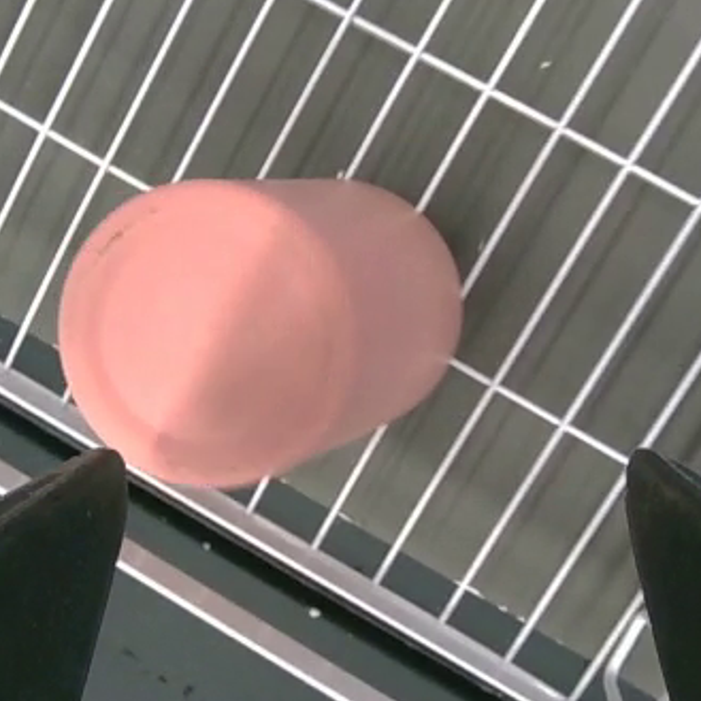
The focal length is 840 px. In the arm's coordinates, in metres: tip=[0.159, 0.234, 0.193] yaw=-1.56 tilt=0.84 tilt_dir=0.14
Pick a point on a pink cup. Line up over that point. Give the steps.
Pink cup: at (252, 324)
Spot straight below the gripper: (444, 385)
Offset right in the image ≈ -0.024 m
Offset up in the image ≈ 0.024 m
Image right, in the arm's axes = (cos(yaw), sin(yaw)) = (cos(-1.56), sin(-1.56)) = (0.011, -1.000)
Image up, in the arm's axes = (-sin(yaw), cos(yaw)) = (1.000, 0.011)
Move = offset right * image right + offset up * image up = -0.024 * (0.011, -1.000) + 0.024 * (1.000, 0.011) = (0.024, 0.024) m
Target = tip + move = (0.159, 0.234) + (0.024, 0.024) = (0.183, 0.258) m
Distance to move = sqrt(0.024^2 + 0.024^2) = 0.034 m
Lined up before the move (within 0.02 m)? 0.034 >= 0.02, so no
